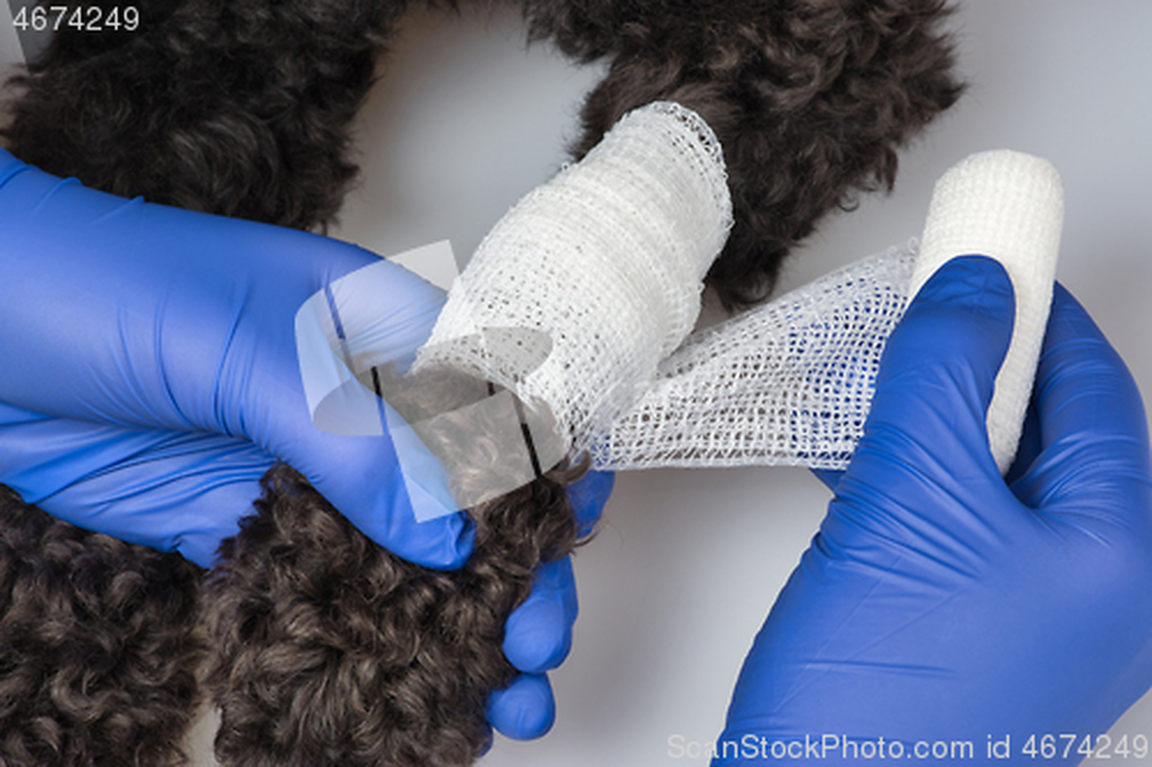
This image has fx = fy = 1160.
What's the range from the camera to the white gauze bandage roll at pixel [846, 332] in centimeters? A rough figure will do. Looks like 25 centimeters.
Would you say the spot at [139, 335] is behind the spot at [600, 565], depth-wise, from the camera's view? nope
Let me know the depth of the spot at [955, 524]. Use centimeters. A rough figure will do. Looks like 22 centimeters.
